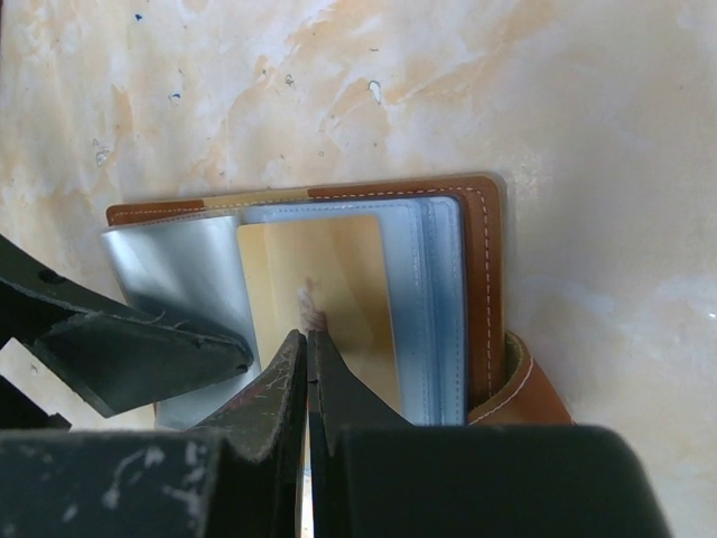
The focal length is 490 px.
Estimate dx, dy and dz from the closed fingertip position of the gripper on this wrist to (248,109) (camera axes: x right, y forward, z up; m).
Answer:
(-0.022, 0.011, 0.075)

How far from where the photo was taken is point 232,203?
16.7 cm

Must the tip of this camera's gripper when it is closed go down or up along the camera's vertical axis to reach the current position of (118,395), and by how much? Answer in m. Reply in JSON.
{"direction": "down", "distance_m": 0.029}

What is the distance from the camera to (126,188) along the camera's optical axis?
0.20 metres

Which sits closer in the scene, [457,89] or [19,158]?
[457,89]

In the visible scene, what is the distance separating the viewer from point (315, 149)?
150 mm

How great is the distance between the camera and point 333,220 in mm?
138

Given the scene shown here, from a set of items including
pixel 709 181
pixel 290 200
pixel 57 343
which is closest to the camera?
pixel 709 181

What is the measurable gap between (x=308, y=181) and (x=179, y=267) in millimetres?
61

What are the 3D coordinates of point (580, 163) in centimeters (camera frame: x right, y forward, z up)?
(5.1, 11.4, 2.4)

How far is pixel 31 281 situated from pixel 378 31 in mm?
142

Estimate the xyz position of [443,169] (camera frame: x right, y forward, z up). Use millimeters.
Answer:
(22, 131, 26)

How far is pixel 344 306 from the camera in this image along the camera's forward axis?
144mm

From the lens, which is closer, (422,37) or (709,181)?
(709,181)

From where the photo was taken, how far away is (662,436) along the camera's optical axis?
0.12 metres

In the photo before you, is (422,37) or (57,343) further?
(57,343)

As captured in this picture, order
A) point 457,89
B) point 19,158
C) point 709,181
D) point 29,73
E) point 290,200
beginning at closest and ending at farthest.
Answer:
point 709,181
point 457,89
point 290,200
point 29,73
point 19,158

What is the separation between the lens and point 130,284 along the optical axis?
0.19 metres

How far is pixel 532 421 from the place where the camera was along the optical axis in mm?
121

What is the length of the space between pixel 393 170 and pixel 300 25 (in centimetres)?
5.2

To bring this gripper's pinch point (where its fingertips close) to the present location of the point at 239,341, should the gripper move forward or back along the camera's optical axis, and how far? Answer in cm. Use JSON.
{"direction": "forward", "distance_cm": 2.7}

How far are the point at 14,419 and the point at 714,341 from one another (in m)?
0.23

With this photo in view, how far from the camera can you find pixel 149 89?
181 mm

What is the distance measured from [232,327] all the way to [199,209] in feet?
0.15

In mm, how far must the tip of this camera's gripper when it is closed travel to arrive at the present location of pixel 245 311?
33

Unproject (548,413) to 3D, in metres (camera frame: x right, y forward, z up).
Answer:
(0.047, 0.122, -0.035)
